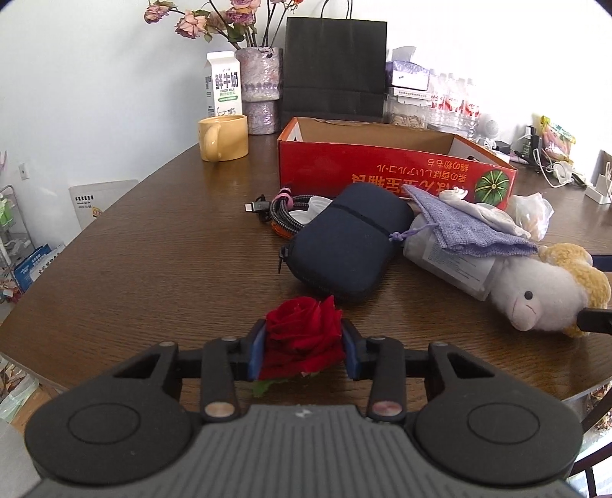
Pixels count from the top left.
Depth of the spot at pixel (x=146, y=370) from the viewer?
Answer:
About 8.0 centimetres.
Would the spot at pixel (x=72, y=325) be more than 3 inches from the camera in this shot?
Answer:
Yes.
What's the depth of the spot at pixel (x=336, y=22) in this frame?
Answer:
About 53.2 centimetres.
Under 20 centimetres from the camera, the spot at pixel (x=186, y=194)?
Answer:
No.
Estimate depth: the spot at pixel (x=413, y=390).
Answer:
About 14.4 centimetres.
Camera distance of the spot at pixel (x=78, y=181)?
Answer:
About 90.9 centimetres.
